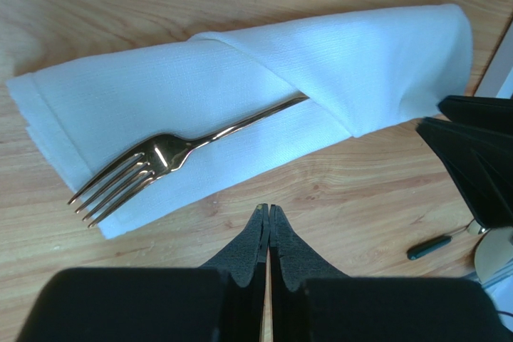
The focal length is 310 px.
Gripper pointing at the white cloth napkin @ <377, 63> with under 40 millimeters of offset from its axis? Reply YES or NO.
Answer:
NO.
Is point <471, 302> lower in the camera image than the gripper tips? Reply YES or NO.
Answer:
YES.
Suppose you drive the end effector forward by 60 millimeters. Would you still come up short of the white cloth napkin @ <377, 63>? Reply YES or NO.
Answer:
YES.
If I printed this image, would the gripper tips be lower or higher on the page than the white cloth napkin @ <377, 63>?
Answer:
Lower.
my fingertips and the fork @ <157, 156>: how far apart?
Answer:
64 millimeters.
